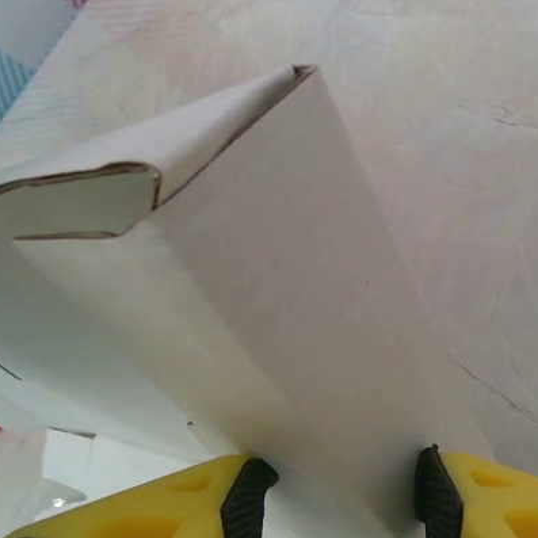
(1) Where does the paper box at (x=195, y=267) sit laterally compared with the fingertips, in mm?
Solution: 17 millimeters left
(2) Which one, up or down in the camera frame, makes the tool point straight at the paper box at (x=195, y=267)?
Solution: up
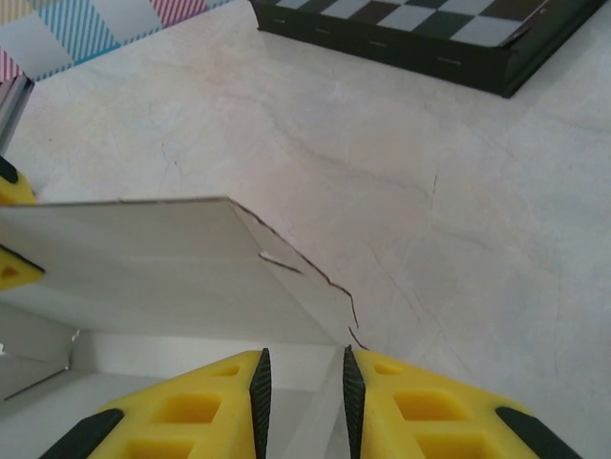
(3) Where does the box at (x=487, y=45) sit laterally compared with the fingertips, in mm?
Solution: 145 millimeters right
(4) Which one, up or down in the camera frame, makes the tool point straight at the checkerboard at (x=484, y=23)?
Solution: up
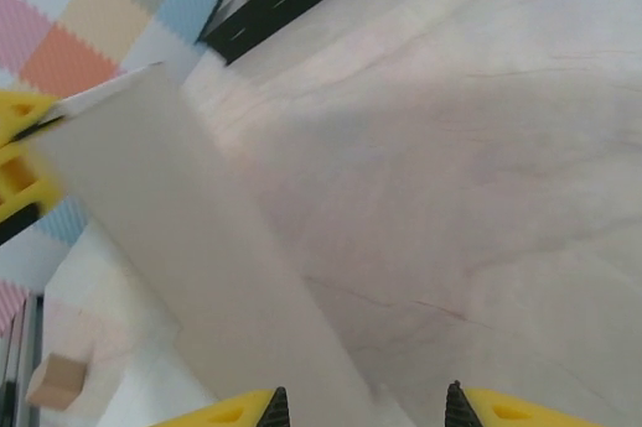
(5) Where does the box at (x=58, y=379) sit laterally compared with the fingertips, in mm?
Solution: 244 millimeters left
